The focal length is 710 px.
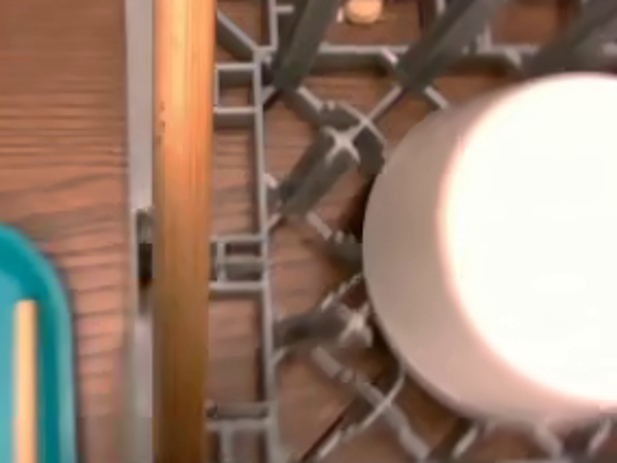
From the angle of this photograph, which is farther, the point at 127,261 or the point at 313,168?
the point at 127,261

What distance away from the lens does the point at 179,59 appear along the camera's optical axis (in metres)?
0.078

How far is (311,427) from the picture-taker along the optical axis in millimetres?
281

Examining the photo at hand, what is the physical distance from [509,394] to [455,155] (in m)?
0.073

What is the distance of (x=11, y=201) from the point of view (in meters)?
0.279

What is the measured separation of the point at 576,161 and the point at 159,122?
0.173 metres

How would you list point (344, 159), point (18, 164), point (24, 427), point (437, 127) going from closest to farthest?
point (344, 159), point (437, 127), point (24, 427), point (18, 164)

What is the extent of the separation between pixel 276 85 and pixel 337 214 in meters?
0.057

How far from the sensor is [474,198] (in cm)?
21.7

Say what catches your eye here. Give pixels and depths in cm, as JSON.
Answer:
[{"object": "upturned white bowl", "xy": [568, 240], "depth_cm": 22.0}]

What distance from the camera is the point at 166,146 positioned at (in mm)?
79

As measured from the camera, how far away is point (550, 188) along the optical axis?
0.728 ft

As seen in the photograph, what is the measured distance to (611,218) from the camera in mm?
224

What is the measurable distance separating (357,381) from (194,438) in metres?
0.200

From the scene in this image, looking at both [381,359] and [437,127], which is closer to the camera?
[437,127]

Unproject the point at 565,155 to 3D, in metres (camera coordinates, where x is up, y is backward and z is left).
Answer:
(0.022, -0.225, -0.074)

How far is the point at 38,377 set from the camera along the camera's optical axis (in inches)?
10.45

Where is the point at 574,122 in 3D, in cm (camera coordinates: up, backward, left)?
(3.2, -22.7, -7.7)
